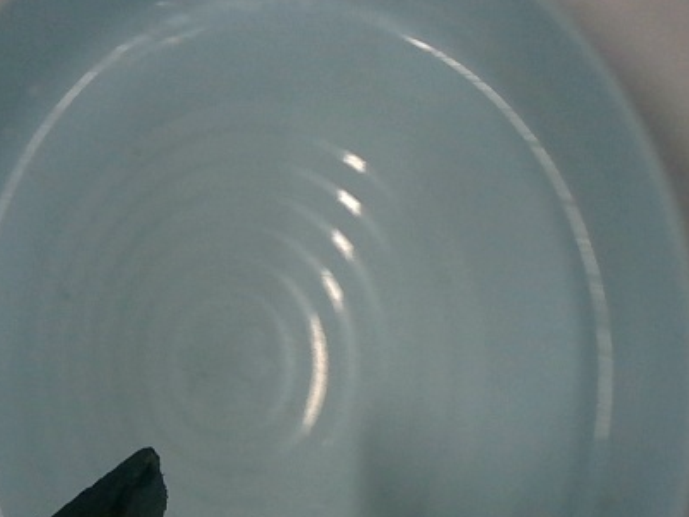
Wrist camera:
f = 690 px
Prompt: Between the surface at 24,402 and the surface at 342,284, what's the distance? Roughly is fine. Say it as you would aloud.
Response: eighty-six millimetres

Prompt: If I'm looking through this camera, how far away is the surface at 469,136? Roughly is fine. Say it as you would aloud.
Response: one hundred twenty-nine millimetres

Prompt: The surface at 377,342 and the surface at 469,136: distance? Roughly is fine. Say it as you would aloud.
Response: forty-two millimetres

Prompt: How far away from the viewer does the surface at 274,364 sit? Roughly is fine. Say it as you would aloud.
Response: one hundred forty millimetres

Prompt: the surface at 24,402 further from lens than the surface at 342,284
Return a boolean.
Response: true

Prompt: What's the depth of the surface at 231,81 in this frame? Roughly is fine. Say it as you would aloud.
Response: one hundred fifty-one millimetres

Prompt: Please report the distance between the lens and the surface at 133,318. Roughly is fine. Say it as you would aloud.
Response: one hundred fifty-five millimetres

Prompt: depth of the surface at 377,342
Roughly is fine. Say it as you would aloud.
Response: one hundred thirty millimetres

